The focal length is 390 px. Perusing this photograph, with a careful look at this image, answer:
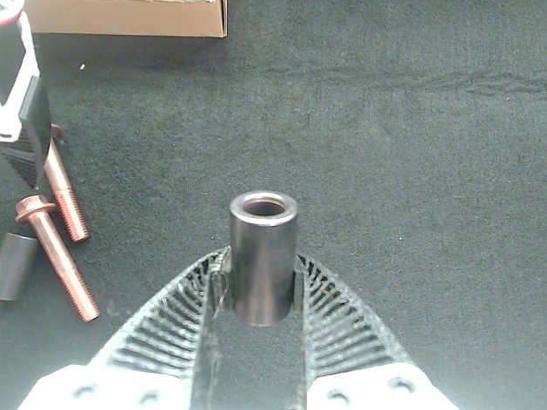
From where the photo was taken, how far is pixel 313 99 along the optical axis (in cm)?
26.6

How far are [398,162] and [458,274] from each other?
0.080 metres

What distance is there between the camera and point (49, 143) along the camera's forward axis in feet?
0.607

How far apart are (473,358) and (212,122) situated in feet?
0.710

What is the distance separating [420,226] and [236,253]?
174mm

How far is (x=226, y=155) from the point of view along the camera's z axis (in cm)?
25.4

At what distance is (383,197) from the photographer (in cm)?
25.6

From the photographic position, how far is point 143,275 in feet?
0.772

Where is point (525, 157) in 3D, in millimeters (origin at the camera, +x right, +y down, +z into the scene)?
(170, -32, 269)

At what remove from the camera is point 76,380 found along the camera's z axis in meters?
0.076

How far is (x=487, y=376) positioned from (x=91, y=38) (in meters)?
0.329

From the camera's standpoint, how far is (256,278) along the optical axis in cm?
11.4

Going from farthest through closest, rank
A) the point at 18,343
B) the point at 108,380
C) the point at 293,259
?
the point at 18,343
the point at 293,259
the point at 108,380

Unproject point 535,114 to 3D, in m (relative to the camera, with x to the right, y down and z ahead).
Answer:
(0.182, -0.063, 0.276)

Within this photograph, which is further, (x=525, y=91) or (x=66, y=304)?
(x=525, y=91)

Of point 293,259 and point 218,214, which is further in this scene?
point 218,214

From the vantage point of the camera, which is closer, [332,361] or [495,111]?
[332,361]

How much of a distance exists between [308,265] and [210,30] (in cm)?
19.8

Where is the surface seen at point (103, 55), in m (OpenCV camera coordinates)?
(-0.113, -0.100, 0.261)

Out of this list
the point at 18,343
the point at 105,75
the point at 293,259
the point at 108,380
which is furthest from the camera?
the point at 105,75

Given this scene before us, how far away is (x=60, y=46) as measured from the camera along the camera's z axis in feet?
0.854

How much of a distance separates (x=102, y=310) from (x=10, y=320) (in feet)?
0.168

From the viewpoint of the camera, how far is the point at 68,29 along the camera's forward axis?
0.844 feet
